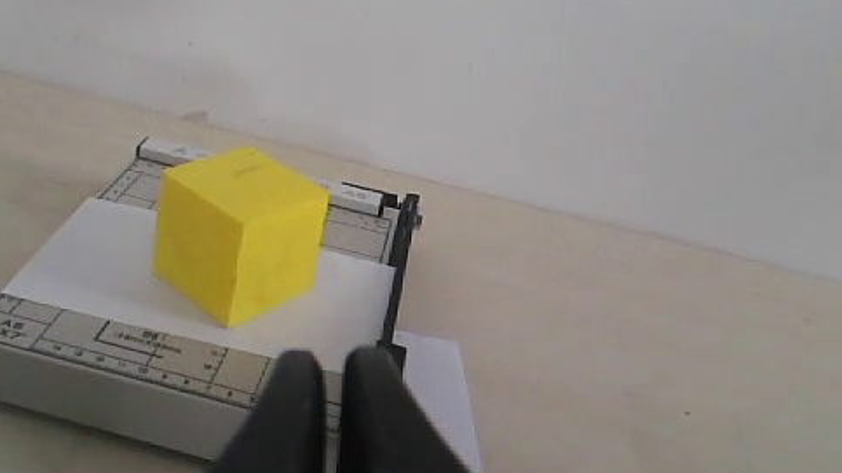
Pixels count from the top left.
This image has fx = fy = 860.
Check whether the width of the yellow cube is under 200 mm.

yes

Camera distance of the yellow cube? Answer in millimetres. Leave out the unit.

394

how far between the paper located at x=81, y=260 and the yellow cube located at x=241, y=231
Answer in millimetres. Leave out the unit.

108

